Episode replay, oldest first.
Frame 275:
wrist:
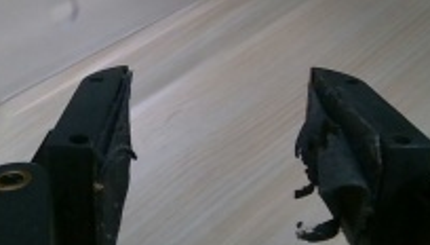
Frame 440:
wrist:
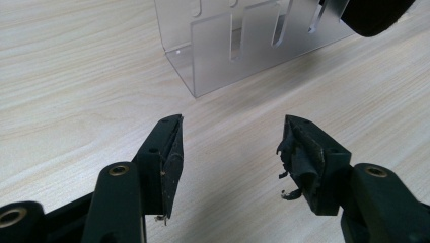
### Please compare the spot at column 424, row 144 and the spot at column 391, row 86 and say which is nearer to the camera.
spot at column 424, row 144

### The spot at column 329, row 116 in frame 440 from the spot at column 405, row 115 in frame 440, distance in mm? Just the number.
64

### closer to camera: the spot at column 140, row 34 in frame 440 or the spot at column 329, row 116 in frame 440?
spot at column 329, row 116 in frame 440

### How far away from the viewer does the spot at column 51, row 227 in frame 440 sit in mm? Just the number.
60

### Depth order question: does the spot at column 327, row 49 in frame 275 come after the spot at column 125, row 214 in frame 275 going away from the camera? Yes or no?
yes

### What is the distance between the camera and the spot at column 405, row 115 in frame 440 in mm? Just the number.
179

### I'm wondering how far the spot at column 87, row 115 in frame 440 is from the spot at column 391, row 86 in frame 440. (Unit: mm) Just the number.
260

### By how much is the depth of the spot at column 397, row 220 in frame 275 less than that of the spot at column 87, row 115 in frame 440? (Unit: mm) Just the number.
87

